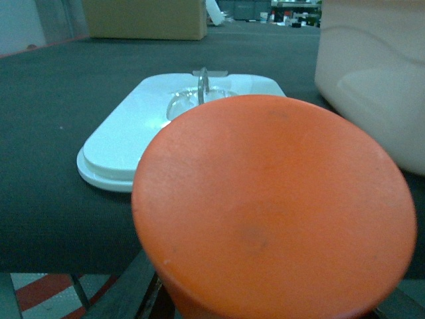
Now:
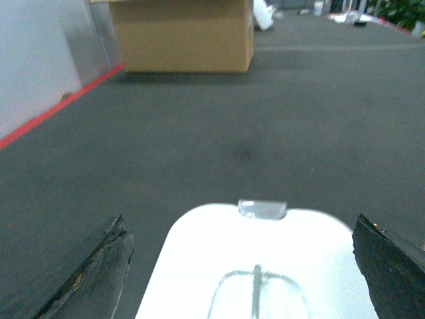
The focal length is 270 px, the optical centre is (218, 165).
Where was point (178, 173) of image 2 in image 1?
[144, 71]
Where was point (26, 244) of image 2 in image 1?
[15, 93]
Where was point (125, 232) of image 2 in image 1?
on the gripper
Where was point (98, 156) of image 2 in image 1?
[71, 67]
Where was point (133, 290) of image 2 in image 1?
[112, 105]
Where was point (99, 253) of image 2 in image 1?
on the gripper
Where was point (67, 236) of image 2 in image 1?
[52, 91]
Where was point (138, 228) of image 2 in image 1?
[113, 88]
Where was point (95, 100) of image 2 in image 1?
[61, 48]
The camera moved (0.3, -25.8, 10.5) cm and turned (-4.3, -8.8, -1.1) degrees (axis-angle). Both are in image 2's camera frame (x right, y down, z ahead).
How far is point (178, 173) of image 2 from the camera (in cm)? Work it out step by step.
In image 1: (144, 71)
Lens distortion: small
With the camera's turn undone = (144, 71) rotated by (4.3, 8.8, 1.1) degrees = (188, 50)
Shift in y = 50 − 173 = -123 px
Pixels from centre = 50 − 165 = -115 px
Depth = (focal length × move down − pixels from centre × move ahead) / shift = (270 × (-25.8) − (-115) × 10.5) / (-123) = (-6966 − (-1207.5)) / (-123) = -5758.5 / (-123) = 46.8 cm
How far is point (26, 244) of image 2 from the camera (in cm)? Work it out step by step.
In image 1: (15, 93)
Lens distortion: small
With the camera's turn undone = (15, 93) rotated by (4.3, 8.8, 1.1) degrees = (71, 76)
Shift in y = 76 − 244 = -168 px
Pixels from centre = 76 − 165 = -89 px
Depth = (focal length × move down − pixels from centre × move ahead) / shift = (270 × (-25.8) − (-89) × 10.5) / (-168) = (-6966 − (-934.5)) / (-168) = -6031.5 / (-168) = 35.9 cm
